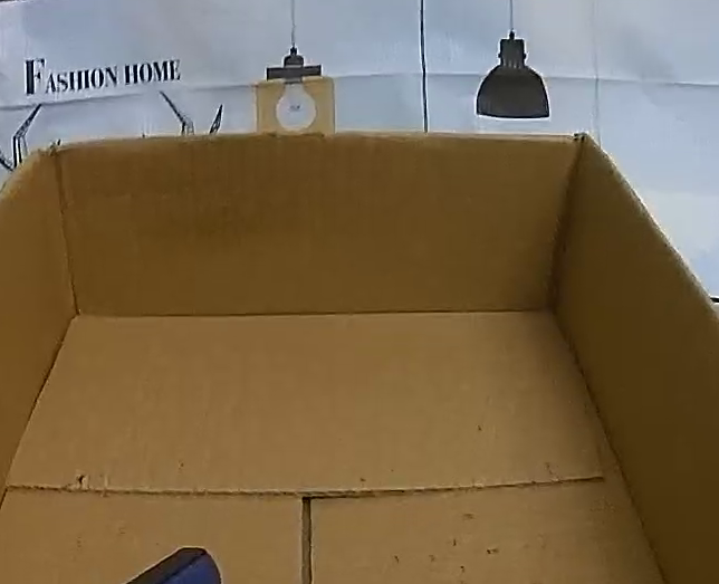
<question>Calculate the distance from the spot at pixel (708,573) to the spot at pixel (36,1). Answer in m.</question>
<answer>0.611 m</answer>
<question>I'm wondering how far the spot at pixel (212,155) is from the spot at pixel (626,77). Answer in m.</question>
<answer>0.371 m</answer>
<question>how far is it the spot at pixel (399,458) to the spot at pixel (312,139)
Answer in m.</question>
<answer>0.157 m</answer>
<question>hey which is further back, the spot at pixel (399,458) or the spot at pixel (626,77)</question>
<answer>the spot at pixel (626,77)</answer>
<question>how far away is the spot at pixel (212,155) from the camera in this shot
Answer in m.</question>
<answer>0.403 m</answer>
